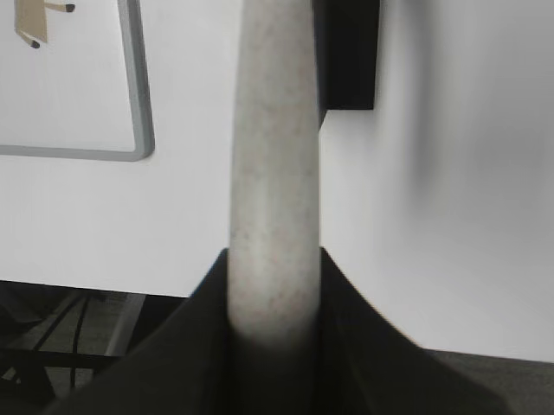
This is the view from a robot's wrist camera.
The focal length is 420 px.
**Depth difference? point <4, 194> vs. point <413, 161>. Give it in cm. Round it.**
7

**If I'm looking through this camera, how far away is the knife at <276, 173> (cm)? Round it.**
8

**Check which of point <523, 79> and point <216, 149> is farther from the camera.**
point <216, 149>

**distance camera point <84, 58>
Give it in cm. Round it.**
30

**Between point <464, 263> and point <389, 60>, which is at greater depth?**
point <464, 263>

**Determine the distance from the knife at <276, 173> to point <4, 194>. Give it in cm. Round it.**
35

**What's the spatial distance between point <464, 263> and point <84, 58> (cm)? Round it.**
31

